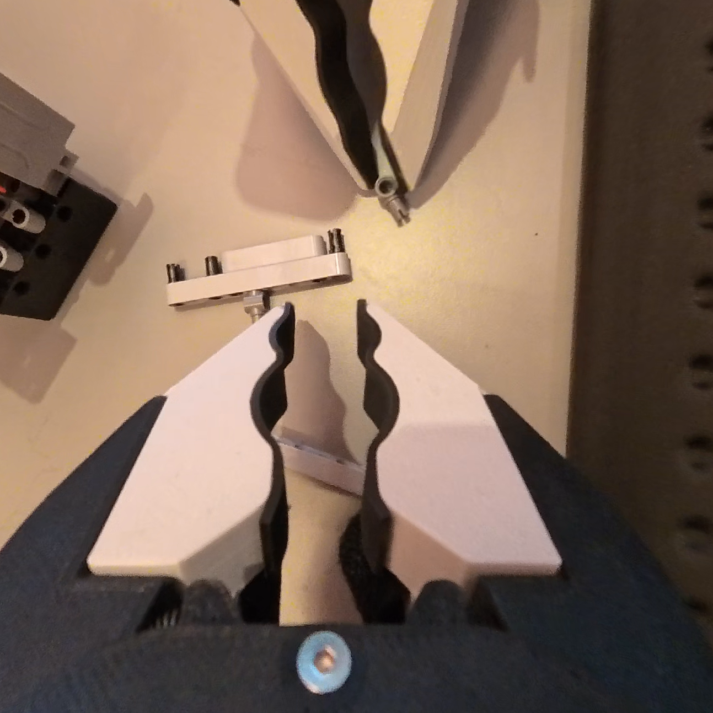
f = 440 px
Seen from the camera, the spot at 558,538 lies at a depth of 6.9 cm.
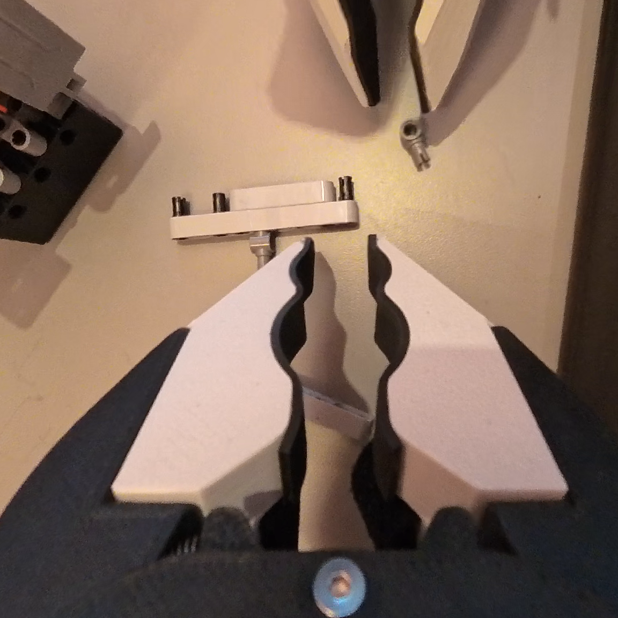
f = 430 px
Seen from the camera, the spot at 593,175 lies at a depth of 13.3 cm.
